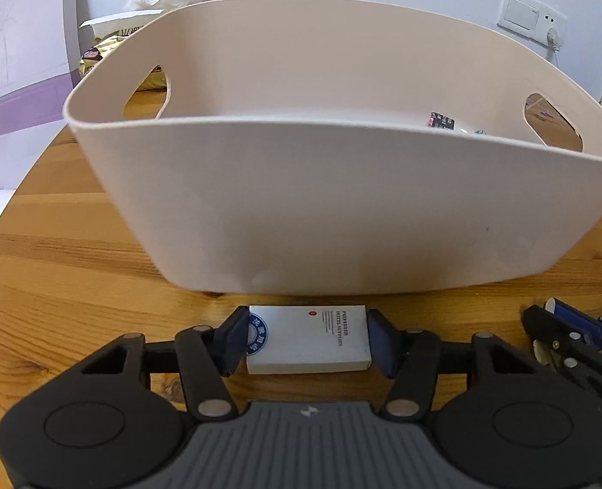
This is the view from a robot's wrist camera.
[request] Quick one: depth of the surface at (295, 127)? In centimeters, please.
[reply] 7.7
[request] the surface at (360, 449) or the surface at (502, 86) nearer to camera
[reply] surface at (360, 449)
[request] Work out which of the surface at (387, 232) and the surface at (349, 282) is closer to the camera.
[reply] surface at (387, 232)
